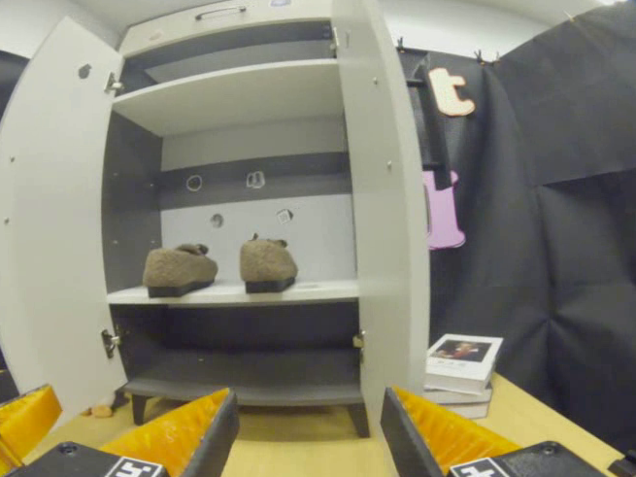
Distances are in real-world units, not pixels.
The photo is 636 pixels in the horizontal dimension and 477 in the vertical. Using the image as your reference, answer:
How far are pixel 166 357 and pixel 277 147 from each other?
2.082 feet

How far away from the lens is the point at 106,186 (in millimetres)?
516

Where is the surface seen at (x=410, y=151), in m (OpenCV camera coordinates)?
(0.065, -0.072, 0.207)

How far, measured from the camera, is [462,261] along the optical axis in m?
1.001

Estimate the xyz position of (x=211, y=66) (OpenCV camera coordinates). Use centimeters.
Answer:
(-27.2, -52.7, 66.9)

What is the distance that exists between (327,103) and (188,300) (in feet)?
1.852

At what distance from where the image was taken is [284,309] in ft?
2.295

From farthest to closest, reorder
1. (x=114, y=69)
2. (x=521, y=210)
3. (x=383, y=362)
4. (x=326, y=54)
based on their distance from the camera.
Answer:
(x=521, y=210) → (x=326, y=54) → (x=114, y=69) → (x=383, y=362)

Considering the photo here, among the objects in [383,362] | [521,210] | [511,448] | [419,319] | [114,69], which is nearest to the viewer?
[511,448]

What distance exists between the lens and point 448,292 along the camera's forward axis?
100.0 centimetres

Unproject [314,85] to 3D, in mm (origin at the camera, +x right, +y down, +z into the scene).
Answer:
(-5, -362, 576)

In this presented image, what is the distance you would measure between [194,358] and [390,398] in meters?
0.602

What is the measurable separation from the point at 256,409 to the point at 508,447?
61.2 cm

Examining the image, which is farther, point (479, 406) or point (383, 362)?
point (479, 406)

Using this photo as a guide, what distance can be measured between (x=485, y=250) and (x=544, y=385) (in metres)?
0.698

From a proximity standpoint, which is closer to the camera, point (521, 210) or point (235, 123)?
point (235, 123)

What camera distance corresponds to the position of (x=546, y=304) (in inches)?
35.76

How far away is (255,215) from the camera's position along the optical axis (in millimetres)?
751

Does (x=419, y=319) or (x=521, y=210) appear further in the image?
(x=521, y=210)

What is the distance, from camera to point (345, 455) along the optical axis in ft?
1.259

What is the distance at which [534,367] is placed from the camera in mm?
889

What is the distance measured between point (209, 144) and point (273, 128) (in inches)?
6.99

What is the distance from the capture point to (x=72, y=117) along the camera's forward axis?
38.4cm
